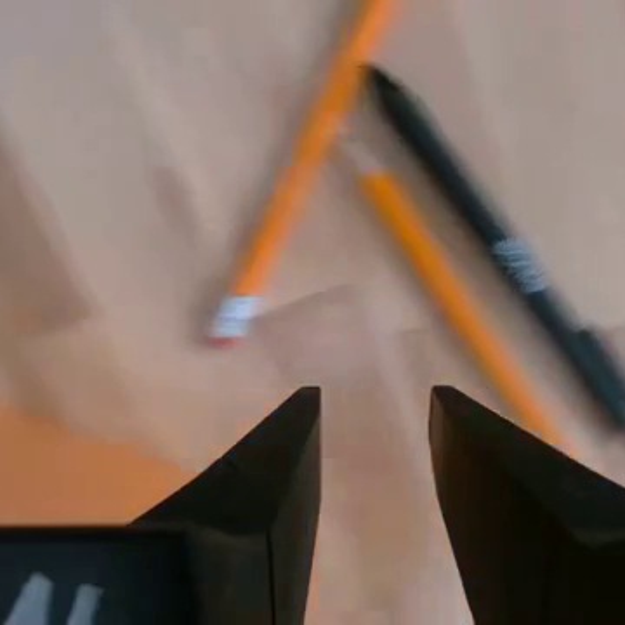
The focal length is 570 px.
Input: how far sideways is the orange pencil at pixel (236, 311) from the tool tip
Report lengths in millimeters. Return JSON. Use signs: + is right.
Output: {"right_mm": -39}
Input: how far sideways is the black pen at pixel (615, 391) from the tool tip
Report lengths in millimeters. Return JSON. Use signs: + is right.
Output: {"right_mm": 81}
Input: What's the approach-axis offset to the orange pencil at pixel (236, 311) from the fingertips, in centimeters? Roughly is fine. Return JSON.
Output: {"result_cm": 7}
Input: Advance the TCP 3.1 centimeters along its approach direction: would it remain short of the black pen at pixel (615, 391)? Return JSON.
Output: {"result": true}
